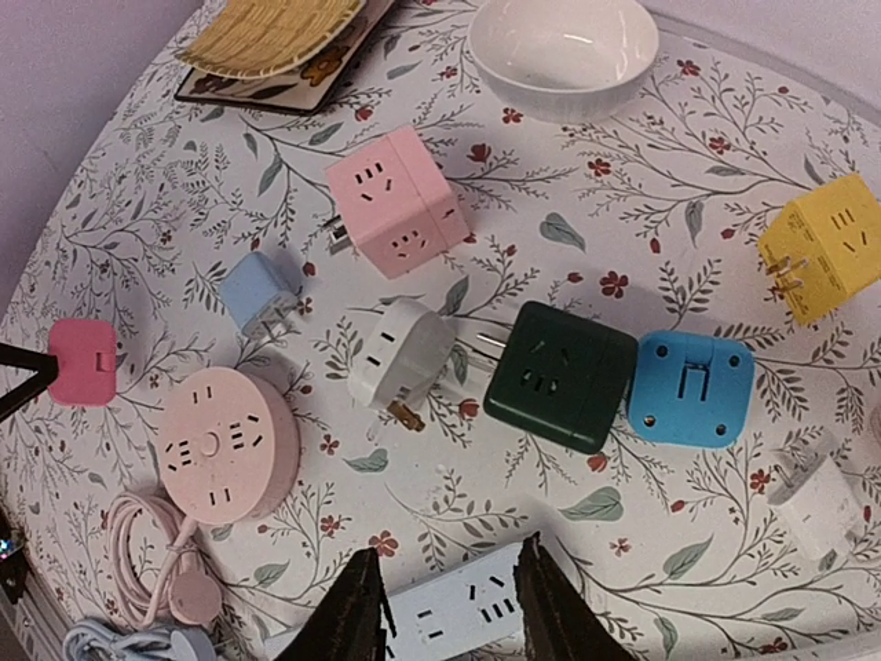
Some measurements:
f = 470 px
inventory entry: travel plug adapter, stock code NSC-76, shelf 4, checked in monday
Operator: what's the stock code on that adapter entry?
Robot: the stock code is NSC-76.
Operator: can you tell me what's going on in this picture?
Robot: a bunch of colorful plug adapters and power strips are spread out on a floral-patterned surface, along with a white bowl, with dark gripper fingers at the bottom edge.
Operator: I want to touch the yellow cube at (x=826, y=248). How should I move, in my own frame? No need to be exact. Reply in plain English.
Robot: 190 mm to the right, 47 mm up and 114 mm forward in the gripper frame.
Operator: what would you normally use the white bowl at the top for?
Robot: it's normally used for holding food or small items.
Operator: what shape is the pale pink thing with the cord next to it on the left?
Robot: it's round, like a thick disc.
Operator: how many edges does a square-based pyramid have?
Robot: eight edges
Operator: Shift needed to aim at the spot at (x=461, y=613), excluding any forward motion? No need to be exact. Tell me briefly.
Robot: That's 8 mm to the right and 130 mm down.
Operator: I need the distance between the fingertips and the white adapter at (x=401, y=354). No need to be exact. Tell me briefly.
Robot: About 129 mm straight-line.
Operator: Camera distance of the blue cube at (x=693, y=389)? No need to be exact. Tell me briefly.
Robot: The depth is 212 mm.
